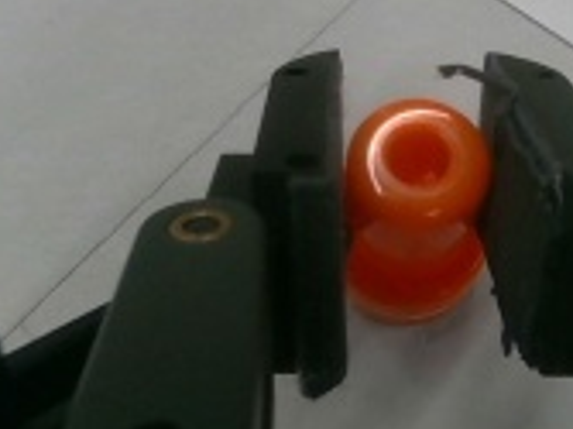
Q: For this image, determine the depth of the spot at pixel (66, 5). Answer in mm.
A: I'd estimate 146 mm.
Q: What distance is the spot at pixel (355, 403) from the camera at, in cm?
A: Maybe 11.5 cm.
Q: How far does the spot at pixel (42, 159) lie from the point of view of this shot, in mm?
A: Close to 134 mm.
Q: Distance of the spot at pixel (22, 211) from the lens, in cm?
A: The spot at pixel (22, 211) sits about 13.1 cm away.
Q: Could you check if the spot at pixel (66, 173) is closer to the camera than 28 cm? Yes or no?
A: yes
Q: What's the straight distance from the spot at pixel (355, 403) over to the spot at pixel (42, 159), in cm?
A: About 6.8 cm apart.
